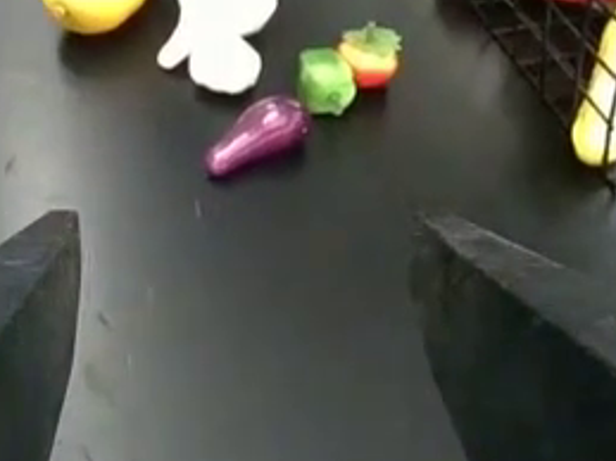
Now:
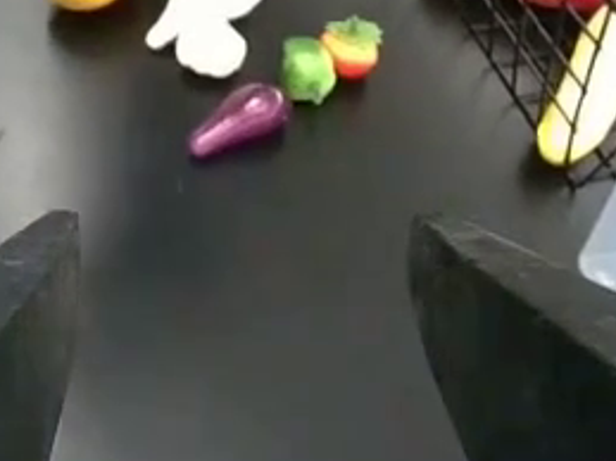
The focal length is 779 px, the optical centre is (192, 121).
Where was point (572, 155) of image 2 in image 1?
[610, 154]
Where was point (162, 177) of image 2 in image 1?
[180, 197]
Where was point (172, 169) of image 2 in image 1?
[189, 189]
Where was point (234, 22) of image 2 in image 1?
[247, 38]
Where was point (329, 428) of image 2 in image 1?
[369, 455]
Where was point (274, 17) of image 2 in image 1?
[289, 31]
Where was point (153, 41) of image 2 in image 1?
[165, 61]
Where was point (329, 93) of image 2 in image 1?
[349, 104]
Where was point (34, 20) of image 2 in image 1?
[44, 46]
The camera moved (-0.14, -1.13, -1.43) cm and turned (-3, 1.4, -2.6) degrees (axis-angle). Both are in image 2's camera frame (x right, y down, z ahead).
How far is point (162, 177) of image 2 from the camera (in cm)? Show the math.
Match in image 1: (180, 197)
Lens distortion: small
Without the rotation = (180, 197) rotated by (3, -1.4, 2.6) degrees = (159, 155)
Disparity in y = 155 − 177 = -22 px
Pixels from centre = 155 − 121 = 34 px
Depth = (focal length × move down − pixels from centre × move ahead) ÷ disparity = (779 × (-1.13) − 34 × (-1.43)) ÷ (-22) = (-880.27 − (-48.62)) ÷ (-22) = -831.65 ÷ (-22) = 37.8 cm
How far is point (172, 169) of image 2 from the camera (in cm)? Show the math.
Match in image 1: (189, 189)
Lens distortion: small
Without the rotation = (189, 189) rotated by (3, -1.4, 2.6) degrees = (168, 147)
Disparity in y = 147 − 169 = -22 px
Pixels from centre = 147 − 121 = 26 px
Depth = (focal length × move down − pixels from centre × move ahead) ÷ disparity = (779 × (-1.13) − 26 × (-1.43)) ÷ (-22) = (-880.27 − (-37.18)) ÷ (-22) = -843.09 ÷ (-22) = 38.3 cm
